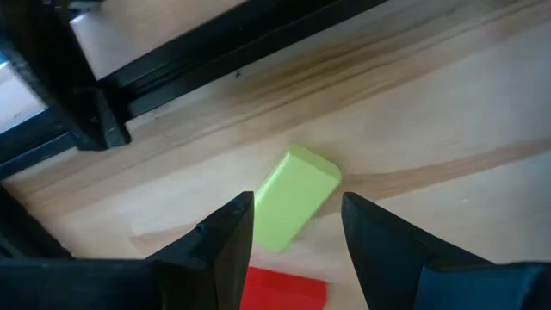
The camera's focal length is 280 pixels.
how about the surface at (363, 144), is it farther than 9in from the camera
Write 1 for yes and 0 for no. 0
Is the yellow-green block at (295, 197) more remote from the camera than the red block at (284, 288)? Write 1 for yes and 0 for no. 0
Is the surface at (73, 151) at a shallower depth than the surface at (123, 237)? Write 1 for yes and 0 for no. 1
Now find how far the red block at (284, 288) is from the yellow-green block at (295, 197). Measure in inches. Reply in plain English. The distance separating the yellow-green block at (295, 197) and the red block at (284, 288) is roughly 3.0in.
How far back from the lens is the surface at (332, 263)? Measure in inches. Reply in plain English. Relative to the camera, the surface at (332, 263) sits at a depth of 7.0in.
Guess how far the surface at (263, 165) is from the lens. Measure in inches. Reply in plain English. The z-distance from the camera to the surface at (263, 165) is 5.9in.
In three-dimensional space, how far apart are the surface at (123, 237) and the surface at (363, 144)? Measure in inches. Reply in plain English. The surface at (123, 237) and the surface at (363, 144) sit about 6.4in from each other.
how far away is the surface at (249, 112) from the surface at (245, 78)
Measure in inches. Reply in plain English. The estimated distance from the surface at (249, 112) to the surface at (245, 78) is 0.6in.
